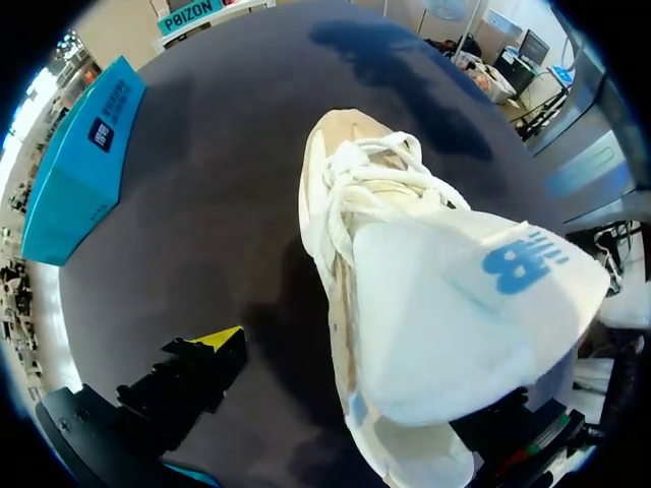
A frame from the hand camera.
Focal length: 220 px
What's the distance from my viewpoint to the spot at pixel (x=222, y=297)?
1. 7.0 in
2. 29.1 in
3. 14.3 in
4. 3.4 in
1

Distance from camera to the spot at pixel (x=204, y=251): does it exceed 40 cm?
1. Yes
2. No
2

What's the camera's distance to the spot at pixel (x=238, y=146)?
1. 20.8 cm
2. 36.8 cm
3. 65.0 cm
1

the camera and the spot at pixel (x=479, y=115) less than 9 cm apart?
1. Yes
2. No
2

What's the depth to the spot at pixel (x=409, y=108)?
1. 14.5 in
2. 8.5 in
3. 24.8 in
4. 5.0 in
2

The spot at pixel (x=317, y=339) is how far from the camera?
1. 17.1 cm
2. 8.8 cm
1

